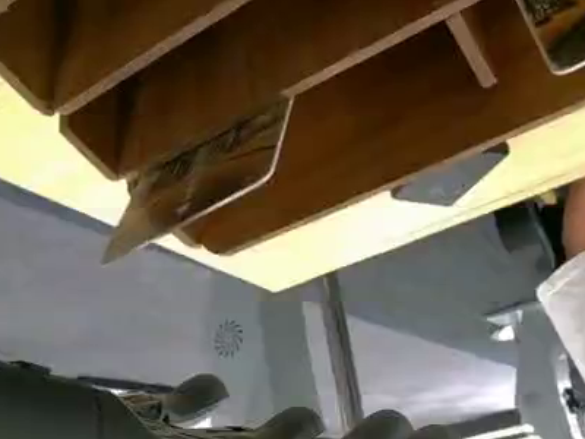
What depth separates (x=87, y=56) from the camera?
0.533 ft

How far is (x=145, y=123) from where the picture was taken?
0.597 feet

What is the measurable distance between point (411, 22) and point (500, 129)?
1.36 inches

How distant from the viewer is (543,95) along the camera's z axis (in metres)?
0.149

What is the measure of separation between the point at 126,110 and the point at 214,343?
138.8 cm

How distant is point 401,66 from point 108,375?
356.2 centimetres

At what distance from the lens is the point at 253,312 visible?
1.484 metres

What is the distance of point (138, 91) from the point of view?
0.618 ft

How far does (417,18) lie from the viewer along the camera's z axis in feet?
0.460

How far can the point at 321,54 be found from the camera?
0.153m

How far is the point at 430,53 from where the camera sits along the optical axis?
174 mm

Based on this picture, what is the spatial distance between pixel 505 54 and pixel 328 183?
0.184 ft

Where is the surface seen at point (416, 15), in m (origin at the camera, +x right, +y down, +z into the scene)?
(0.027, -0.044, 0.141)

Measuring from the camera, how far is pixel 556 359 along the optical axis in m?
3.346

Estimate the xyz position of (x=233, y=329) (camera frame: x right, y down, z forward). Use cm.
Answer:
(-14.2, 26.6, 150.8)

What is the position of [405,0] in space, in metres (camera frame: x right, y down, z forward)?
(0.025, -0.049, 0.144)
